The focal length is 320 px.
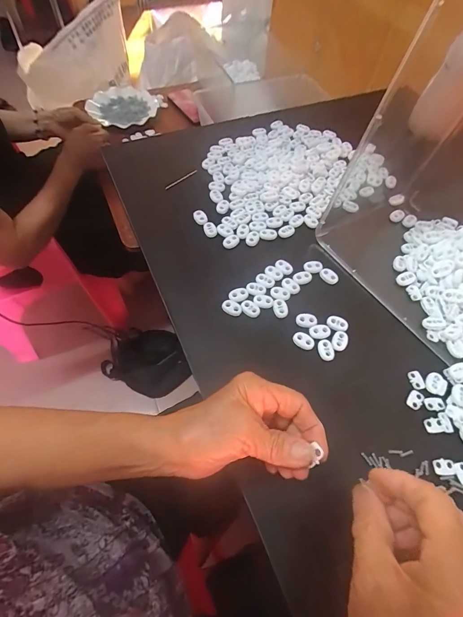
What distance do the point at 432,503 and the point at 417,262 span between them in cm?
28.7

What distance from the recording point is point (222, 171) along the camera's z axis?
0.46m

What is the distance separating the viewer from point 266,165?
0.46 m

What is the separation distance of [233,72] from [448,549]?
3.783 feet

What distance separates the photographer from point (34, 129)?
784 millimetres

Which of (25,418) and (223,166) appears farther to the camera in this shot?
(223,166)

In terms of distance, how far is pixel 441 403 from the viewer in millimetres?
313

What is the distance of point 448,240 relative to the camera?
388 millimetres

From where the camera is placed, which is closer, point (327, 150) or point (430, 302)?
point (430, 302)

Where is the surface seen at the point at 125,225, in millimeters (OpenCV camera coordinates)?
(-240, -188, 721)

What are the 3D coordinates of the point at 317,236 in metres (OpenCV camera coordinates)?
(0.110, -0.091, 0.405)

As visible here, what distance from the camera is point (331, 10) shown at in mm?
1033

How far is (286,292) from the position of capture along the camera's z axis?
363 millimetres

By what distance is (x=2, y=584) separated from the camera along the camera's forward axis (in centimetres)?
20.1

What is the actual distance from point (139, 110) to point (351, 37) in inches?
31.86

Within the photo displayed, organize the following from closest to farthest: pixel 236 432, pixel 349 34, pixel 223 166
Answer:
pixel 236 432
pixel 223 166
pixel 349 34

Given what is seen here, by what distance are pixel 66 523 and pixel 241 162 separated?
0.48 m

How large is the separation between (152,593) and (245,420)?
0.675ft

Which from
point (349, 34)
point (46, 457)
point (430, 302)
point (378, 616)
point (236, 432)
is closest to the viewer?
point (378, 616)

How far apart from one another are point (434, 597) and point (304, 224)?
36.8 centimetres

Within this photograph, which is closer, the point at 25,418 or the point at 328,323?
the point at 25,418

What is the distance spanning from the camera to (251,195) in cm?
43.4

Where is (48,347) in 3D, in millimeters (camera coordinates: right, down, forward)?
(-619, 133, 1078)
